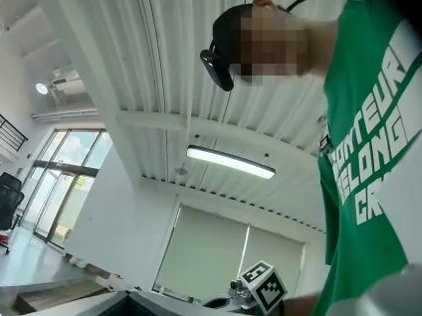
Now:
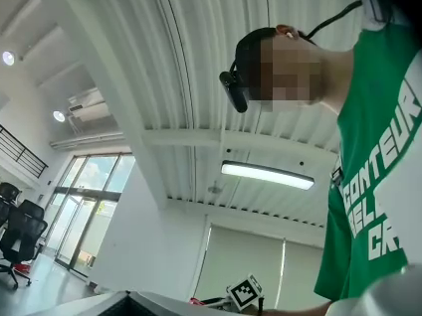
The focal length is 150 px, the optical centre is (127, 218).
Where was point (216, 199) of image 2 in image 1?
[186, 180]
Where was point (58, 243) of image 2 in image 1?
[36, 217]
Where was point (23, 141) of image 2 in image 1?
[3, 113]
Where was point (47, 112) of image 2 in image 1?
[30, 84]
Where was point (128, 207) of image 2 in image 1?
[105, 183]
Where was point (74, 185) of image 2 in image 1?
[53, 159]
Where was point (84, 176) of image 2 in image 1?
[64, 150]
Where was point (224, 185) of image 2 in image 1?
[193, 168]
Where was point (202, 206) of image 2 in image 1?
[173, 186]
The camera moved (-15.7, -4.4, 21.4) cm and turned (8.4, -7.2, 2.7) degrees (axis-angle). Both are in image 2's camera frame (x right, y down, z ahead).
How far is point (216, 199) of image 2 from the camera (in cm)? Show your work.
Same point in image 1: (186, 180)
Lens distortion: too large to triangulate
Depth by eye: about 277.7 cm
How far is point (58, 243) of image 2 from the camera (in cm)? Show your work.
Same point in image 1: (36, 217)
Lens distortion: too large to triangulate
Depth by eye: about 490.2 cm
